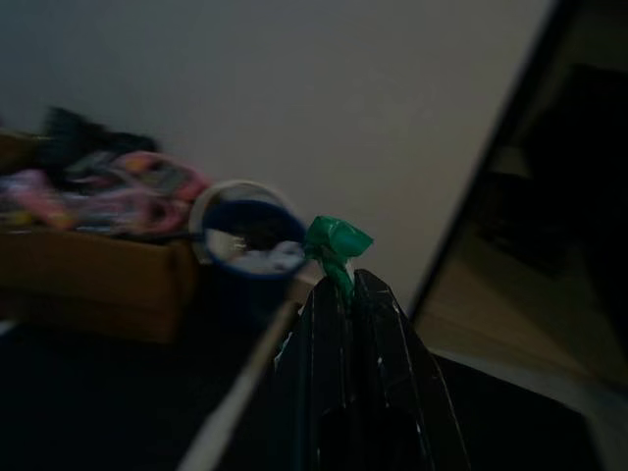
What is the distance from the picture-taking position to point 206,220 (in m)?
0.97

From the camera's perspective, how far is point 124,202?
35.15 inches

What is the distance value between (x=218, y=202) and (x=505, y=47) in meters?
0.73

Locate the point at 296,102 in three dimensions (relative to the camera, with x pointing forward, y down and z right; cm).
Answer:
(93.1, -30.8, -4.9)

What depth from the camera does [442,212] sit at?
3.076ft

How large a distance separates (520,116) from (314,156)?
1.503 ft

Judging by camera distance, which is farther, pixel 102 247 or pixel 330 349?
pixel 102 247

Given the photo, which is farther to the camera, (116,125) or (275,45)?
(116,125)

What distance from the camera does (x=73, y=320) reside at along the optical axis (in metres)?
0.92

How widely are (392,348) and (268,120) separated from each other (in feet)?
3.15

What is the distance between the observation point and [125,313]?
2.931 feet

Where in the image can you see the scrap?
[336, 241]

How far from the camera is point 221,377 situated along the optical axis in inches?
36.94

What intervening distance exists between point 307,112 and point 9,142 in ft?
2.77

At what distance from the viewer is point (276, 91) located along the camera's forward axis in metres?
0.94

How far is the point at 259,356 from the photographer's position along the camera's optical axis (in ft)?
3.32

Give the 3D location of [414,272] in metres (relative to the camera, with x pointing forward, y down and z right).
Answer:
(1.031, 0.098, 0.250)

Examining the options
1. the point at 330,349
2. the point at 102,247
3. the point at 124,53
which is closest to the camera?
the point at 330,349
